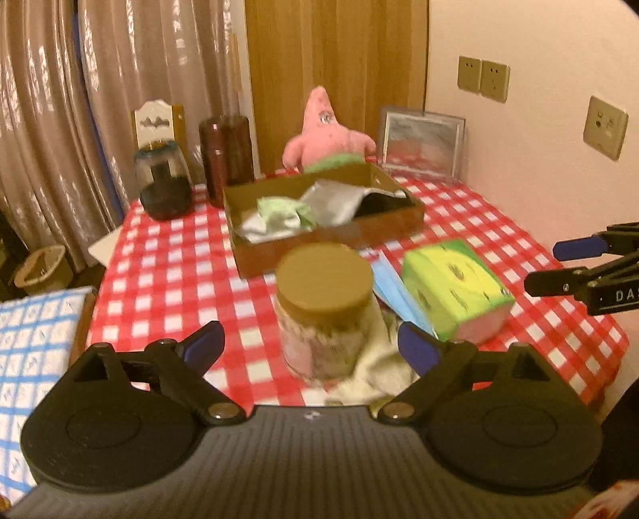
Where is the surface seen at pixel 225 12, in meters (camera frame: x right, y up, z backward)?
(-0.413, 1.145, -1.035)

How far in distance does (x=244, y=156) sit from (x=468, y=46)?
0.609 metres

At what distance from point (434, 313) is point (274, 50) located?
64.6cm

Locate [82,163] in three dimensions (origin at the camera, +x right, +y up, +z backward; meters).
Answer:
(-1.235, 0.478, -1.199)

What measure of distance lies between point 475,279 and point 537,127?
39.7cm

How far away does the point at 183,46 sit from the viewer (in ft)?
3.572

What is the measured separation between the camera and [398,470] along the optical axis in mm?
41

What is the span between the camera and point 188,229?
1.877 ft

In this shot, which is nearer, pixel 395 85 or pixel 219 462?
pixel 219 462

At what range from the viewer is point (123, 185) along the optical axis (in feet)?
4.585

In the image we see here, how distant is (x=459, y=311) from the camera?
11.22 inches

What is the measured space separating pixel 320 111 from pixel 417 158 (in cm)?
26.4

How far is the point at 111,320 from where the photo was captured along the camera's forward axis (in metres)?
0.380

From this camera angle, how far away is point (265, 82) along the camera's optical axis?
2.049ft

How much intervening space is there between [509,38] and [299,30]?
48.1 cm

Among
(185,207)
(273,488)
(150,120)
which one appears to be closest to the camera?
(273,488)

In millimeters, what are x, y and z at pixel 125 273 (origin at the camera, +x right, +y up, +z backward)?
(-339, -38, -467)

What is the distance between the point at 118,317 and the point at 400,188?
1.801 ft

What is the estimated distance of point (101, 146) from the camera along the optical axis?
48.80 inches

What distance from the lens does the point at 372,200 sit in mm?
499

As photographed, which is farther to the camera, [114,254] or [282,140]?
[282,140]

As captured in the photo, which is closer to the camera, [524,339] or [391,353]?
[391,353]

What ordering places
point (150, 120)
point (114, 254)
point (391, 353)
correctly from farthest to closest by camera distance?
point (150, 120), point (114, 254), point (391, 353)
